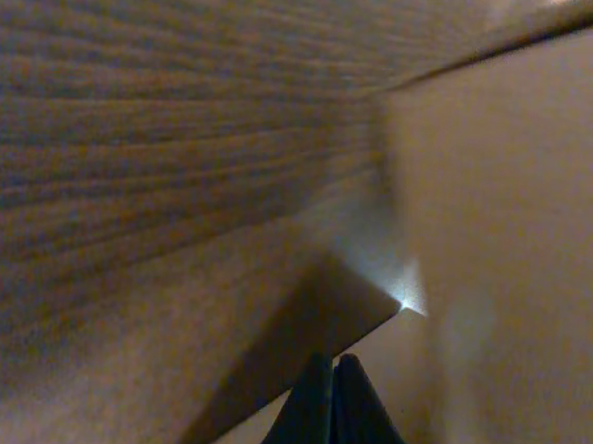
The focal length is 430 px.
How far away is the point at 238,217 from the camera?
0.109 metres

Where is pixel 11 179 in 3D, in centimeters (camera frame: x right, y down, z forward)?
(-4.1, -0.6, 6.6)

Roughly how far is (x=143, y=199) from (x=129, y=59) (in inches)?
1.01

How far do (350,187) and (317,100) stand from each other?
41 millimetres

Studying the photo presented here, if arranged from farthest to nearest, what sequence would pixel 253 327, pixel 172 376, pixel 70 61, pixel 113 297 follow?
1. pixel 253 327
2. pixel 172 376
3. pixel 113 297
4. pixel 70 61

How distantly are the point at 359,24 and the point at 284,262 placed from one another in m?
0.072

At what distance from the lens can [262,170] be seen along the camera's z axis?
4.29 inches

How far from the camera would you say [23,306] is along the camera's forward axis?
0.249 feet

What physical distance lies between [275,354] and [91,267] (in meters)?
0.085

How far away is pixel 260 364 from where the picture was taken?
14.8 centimetres

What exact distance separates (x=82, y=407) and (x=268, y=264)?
0.057m

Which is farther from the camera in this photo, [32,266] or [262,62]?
[262,62]

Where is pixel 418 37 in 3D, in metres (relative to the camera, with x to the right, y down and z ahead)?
(0.042, -0.064, 0.144)

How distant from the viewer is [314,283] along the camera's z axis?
0.155m

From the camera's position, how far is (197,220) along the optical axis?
0.098m

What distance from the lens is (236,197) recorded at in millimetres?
106

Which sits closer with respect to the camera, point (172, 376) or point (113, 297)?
point (113, 297)

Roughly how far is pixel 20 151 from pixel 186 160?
0.096 feet

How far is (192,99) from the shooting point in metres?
0.085

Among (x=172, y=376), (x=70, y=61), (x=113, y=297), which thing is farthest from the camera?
(x=172, y=376)

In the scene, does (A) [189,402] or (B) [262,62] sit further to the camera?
(A) [189,402]

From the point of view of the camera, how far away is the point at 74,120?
0.229 ft

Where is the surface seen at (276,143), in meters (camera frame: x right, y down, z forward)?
(-0.005, -0.020, 0.109)
